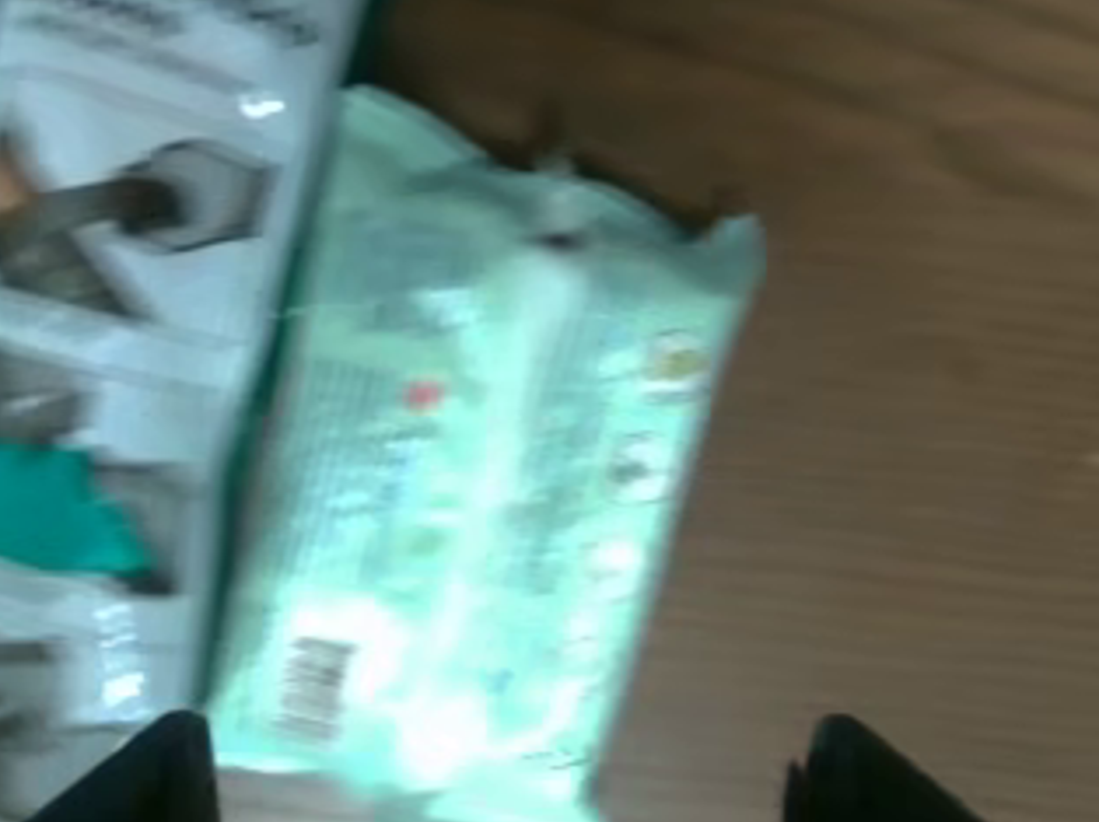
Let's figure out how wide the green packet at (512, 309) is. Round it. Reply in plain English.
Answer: That'd be about 7 centimetres.
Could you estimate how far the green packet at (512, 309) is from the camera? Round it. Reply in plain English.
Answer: Estimated at 20 centimetres.
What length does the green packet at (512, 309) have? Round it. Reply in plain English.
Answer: close to 12 centimetres
